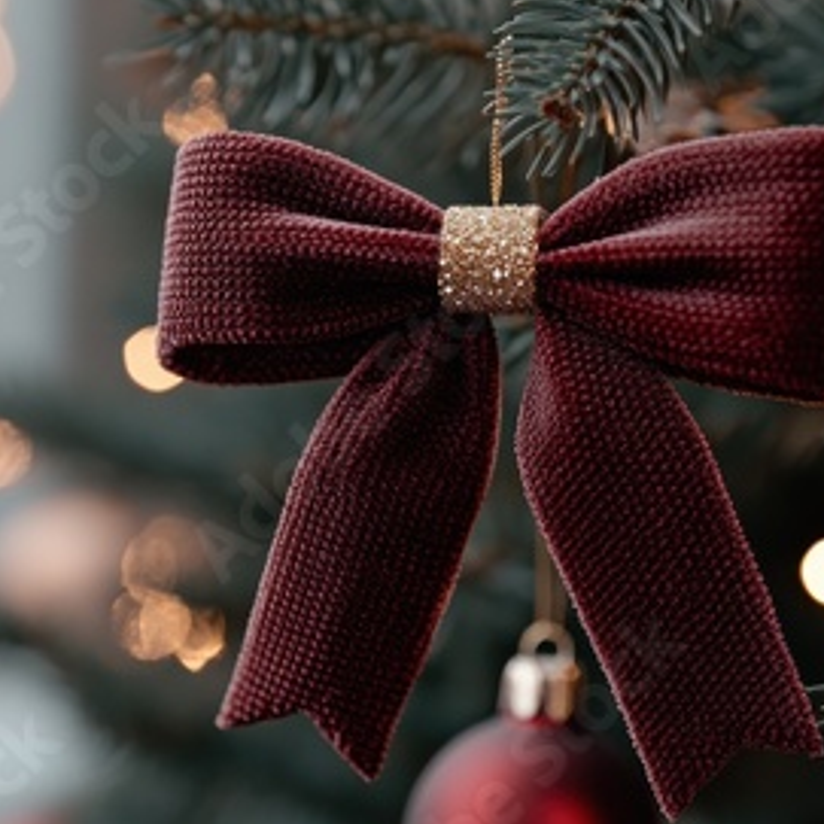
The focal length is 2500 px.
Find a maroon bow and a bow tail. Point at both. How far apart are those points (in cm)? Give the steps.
Maroon bow: at (582, 433), depth: about 40.1 cm
Bow tail: at (655, 564), depth: about 40.1 cm
Difference in the image plane: about 2.4 cm
Depth difference = 40.1 - 40.1 = 0.0 cm
Straight-line distance = sqrt(difference in the image plane^2 + depth difference^2) = sqrt(2.4^2 + 0.0^2) = 2.4 cm
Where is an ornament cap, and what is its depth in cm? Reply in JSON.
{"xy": [542, 676], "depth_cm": 48.2}
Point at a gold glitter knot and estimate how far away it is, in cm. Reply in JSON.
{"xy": [491, 259], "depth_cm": 40.3}
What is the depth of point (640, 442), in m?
0.400
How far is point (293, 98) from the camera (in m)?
0.488
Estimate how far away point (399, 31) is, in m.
0.491
